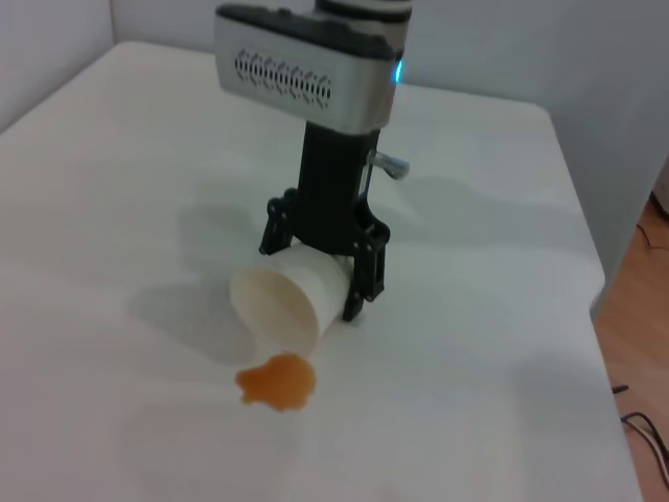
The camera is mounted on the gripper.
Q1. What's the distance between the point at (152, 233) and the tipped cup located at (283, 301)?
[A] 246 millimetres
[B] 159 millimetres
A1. B

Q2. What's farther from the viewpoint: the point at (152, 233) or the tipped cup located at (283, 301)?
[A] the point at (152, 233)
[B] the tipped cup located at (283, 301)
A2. A

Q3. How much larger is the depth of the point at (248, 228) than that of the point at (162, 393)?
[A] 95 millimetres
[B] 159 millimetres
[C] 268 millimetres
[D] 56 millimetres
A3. B

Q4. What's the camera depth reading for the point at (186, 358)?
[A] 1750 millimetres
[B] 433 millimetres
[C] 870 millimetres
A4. B

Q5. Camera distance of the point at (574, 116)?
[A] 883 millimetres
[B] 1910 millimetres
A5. A

